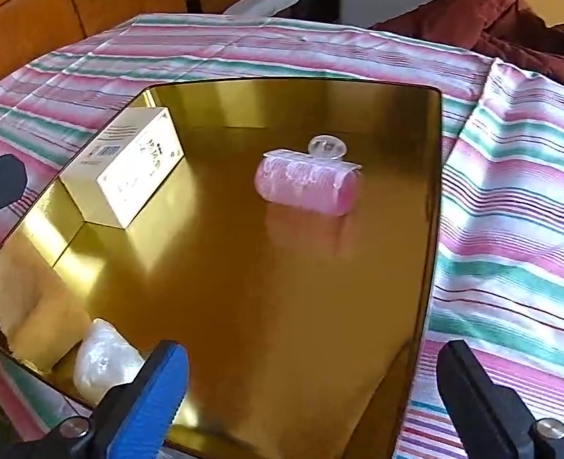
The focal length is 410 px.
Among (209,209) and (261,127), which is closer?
(209,209)

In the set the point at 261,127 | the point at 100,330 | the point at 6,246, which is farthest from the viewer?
the point at 261,127

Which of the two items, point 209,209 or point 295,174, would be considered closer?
point 295,174

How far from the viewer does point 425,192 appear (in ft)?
0.92

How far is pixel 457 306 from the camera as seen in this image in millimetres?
221

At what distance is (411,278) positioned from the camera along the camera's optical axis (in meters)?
0.24

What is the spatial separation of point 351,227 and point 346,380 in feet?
0.35

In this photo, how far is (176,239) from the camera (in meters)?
0.29

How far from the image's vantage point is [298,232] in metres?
0.28

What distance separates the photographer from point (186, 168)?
350mm

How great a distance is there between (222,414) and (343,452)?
6.7 cm

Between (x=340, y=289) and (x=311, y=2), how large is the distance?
1.02 meters

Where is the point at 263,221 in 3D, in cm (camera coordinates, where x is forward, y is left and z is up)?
(29.0, 1.3, 0.6)

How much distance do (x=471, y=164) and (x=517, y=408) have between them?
26.7 centimetres

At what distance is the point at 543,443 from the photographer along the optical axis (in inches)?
2.44

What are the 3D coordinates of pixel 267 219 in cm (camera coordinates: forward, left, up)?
(29.0, 1.0, 0.7)

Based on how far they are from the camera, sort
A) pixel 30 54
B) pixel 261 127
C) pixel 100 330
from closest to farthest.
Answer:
pixel 100 330 → pixel 261 127 → pixel 30 54

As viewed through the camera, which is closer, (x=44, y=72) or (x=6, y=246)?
(x=6, y=246)

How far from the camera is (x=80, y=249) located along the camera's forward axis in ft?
0.99

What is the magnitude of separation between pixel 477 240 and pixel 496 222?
21 millimetres

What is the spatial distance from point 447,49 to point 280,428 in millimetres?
456

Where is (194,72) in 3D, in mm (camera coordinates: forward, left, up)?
(493, 114, 201)

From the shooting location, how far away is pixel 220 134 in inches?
14.78
